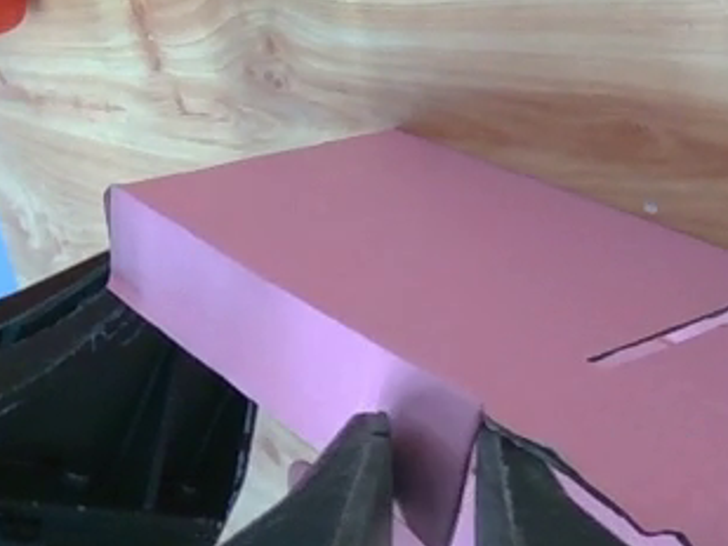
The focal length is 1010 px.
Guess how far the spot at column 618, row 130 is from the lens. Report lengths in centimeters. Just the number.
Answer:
20.1
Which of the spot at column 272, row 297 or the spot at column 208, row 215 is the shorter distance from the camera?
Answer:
spot at column 272, row 297
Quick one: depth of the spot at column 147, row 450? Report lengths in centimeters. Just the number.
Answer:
23.0
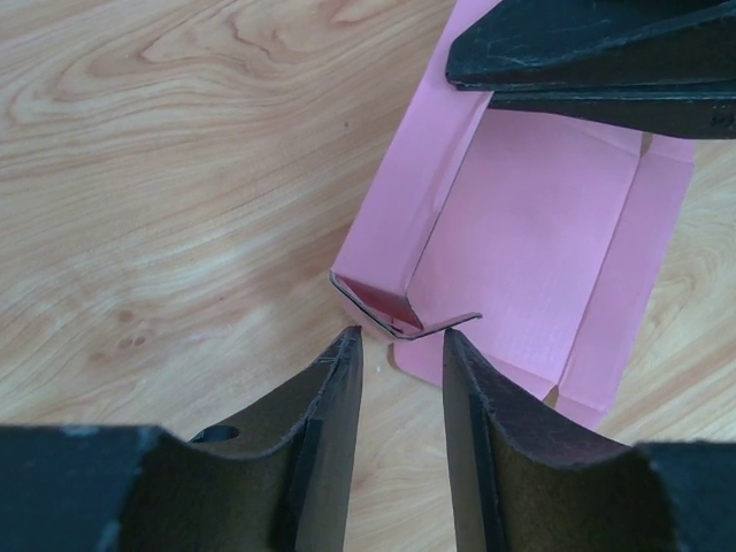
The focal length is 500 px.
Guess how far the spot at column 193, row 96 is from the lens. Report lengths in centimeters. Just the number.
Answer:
21.8
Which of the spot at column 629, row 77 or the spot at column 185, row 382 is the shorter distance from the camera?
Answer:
spot at column 629, row 77
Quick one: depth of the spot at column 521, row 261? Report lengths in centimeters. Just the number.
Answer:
22.6
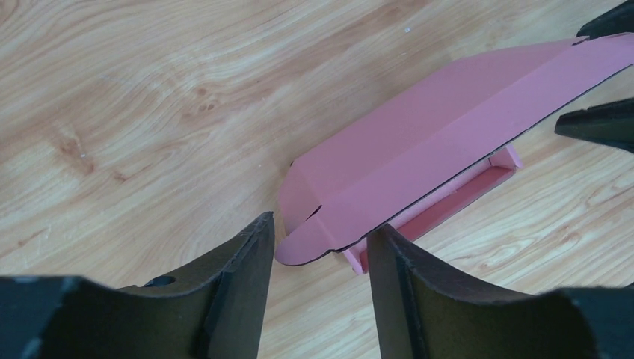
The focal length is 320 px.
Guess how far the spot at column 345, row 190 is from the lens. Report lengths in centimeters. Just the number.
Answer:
11.7
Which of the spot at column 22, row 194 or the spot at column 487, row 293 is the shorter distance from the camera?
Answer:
spot at column 487, row 293
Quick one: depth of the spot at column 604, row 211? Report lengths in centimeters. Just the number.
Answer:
24.2
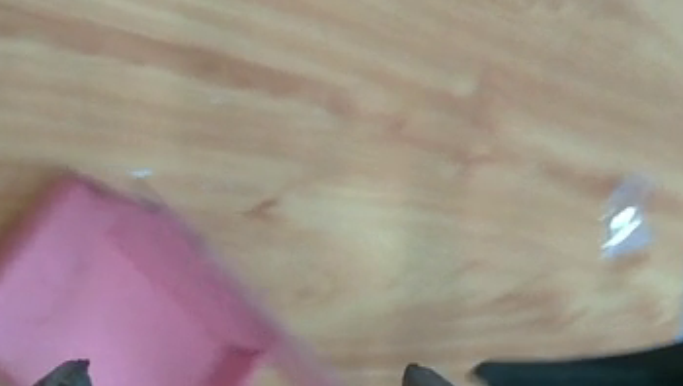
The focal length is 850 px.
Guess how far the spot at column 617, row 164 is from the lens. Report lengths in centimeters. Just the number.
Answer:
67.5
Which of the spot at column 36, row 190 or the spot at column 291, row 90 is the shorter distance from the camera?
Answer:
spot at column 36, row 190
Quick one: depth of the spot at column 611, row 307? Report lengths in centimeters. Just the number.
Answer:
68.1
